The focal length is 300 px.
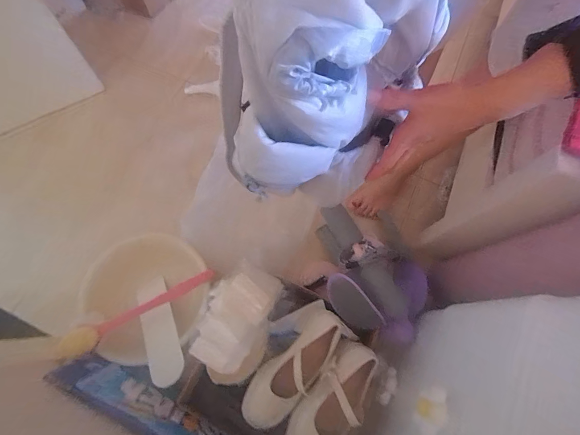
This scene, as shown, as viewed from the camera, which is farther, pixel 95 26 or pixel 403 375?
pixel 95 26

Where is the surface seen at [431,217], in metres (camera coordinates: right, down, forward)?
(0.378, 0.000, 0.794)

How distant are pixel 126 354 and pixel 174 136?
603 mm

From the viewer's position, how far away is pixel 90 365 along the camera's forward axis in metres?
0.57

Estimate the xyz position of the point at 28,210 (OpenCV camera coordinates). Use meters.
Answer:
(-0.700, -0.018, 0.797)

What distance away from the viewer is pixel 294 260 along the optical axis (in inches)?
29.90

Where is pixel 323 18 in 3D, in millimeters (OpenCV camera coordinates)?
(22, -126, 190)

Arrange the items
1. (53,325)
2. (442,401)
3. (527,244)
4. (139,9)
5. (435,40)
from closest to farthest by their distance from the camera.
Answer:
(435,40) < (442,401) < (527,244) < (53,325) < (139,9)

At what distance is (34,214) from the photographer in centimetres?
79.6

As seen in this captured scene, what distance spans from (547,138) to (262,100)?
1.507 ft

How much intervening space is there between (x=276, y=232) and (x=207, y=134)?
38.7cm

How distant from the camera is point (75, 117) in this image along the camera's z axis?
2.954ft

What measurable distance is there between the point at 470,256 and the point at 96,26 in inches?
50.71

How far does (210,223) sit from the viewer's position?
769 millimetres

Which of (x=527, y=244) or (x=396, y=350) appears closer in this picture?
(x=527, y=244)

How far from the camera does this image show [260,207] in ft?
2.56

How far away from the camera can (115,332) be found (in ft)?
2.05

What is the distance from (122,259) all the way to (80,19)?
31.90 inches

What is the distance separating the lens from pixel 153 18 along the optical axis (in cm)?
103.8

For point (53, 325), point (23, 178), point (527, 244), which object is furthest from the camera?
point (23, 178)

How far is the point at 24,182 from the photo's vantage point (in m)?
0.82

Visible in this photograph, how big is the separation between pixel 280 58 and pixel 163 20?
111.9cm

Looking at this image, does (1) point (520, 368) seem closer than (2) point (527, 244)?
Yes
